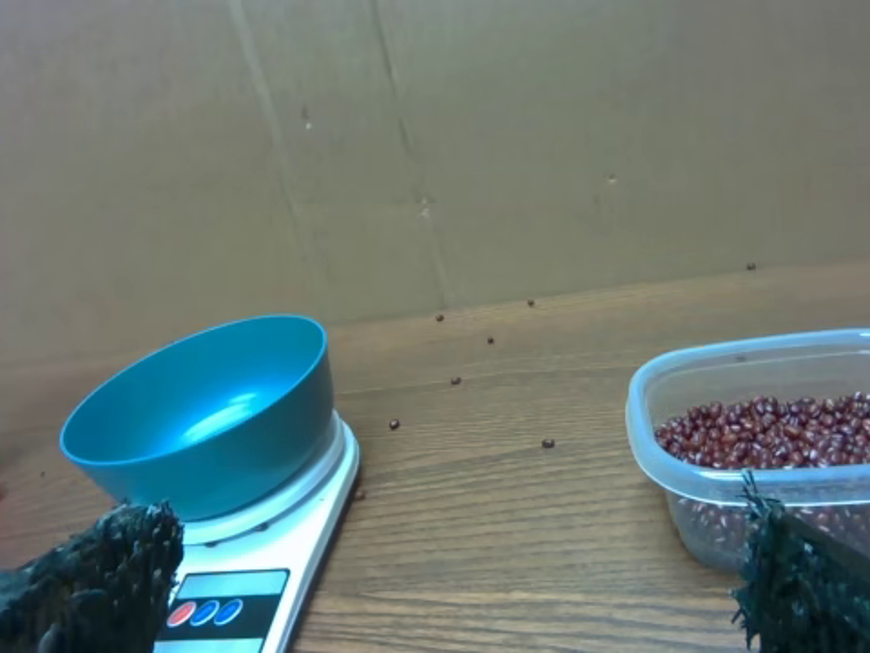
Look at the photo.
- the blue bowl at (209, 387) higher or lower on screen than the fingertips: higher
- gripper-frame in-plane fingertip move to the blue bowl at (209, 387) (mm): 200 left, then 159 down
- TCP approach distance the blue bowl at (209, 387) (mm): 315
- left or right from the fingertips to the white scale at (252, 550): left
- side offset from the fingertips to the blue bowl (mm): 200 left
